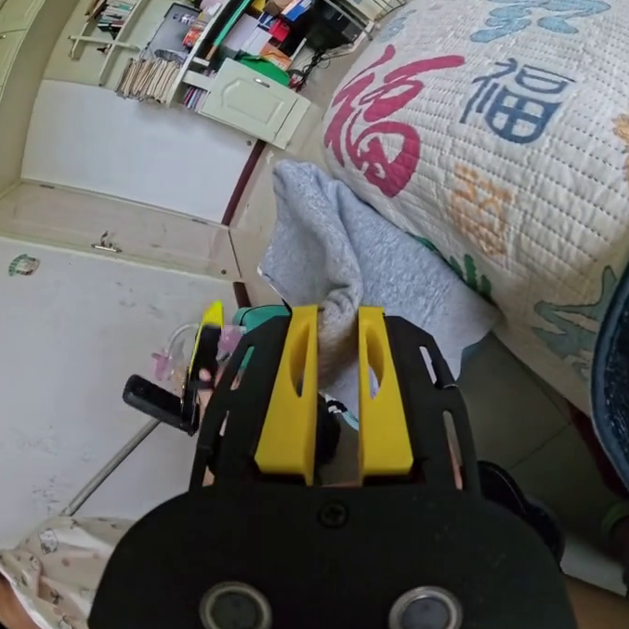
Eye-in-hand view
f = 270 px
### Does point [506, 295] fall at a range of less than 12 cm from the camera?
no

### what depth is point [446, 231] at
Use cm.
32.3 cm

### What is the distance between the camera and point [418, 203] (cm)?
33.4 cm

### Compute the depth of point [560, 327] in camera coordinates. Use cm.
22.9 cm

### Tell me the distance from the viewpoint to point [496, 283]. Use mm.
295 mm

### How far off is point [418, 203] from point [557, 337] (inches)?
10.3 in

